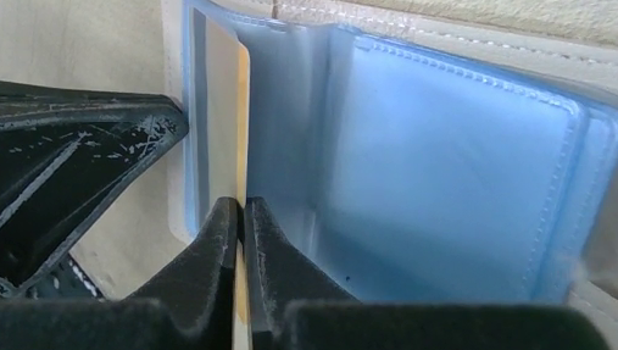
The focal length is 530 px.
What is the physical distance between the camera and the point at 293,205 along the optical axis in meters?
0.16

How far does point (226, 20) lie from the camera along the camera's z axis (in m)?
0.16

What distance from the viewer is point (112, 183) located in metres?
0.17

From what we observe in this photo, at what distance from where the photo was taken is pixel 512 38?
0.11 m

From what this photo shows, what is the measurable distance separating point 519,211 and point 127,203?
182 mm

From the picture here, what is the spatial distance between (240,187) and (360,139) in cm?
3.7

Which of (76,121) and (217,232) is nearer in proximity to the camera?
(217,232)

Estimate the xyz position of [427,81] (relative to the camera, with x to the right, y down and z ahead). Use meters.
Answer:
(0.026, -0.021, 0.123)

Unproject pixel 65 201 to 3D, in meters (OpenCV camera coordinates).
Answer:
(-0.080, 0.009, 0.167)

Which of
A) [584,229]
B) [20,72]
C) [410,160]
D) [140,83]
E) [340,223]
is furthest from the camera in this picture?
[20,72]

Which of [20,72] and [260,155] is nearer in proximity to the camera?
[260,155]

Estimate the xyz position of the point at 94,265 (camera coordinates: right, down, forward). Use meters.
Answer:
(-0.123, 0.052, 0.294)

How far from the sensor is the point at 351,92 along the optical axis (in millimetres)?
138

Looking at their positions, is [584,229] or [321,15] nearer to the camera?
[584,229]

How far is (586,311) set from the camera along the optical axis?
11.5 centimetres

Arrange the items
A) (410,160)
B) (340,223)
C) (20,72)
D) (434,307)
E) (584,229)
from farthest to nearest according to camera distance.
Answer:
(20,72)
(340,223)
(410,160)
(584,229)
(434,307)

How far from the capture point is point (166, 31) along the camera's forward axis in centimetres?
18.6

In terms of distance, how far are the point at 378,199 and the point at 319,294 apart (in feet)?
0.20

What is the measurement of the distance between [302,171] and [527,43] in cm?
6.9

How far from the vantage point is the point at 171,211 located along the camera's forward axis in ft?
0.71

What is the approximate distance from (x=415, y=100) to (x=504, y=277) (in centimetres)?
4.4

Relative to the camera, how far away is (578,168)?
107 millimetres

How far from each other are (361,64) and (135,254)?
167 mm
